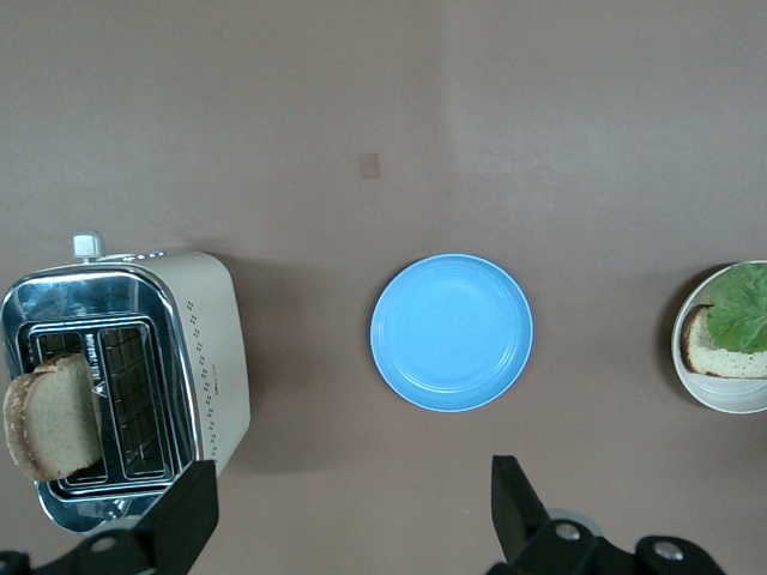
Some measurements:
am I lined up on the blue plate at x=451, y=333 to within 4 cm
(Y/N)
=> N.
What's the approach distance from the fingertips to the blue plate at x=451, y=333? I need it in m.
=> Roughly 0.42 m.
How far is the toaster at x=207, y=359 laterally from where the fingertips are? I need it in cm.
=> 16 cm left.
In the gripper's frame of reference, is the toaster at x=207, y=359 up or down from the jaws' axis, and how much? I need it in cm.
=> 3 cm down.
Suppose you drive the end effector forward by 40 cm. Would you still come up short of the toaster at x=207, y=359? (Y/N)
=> N.
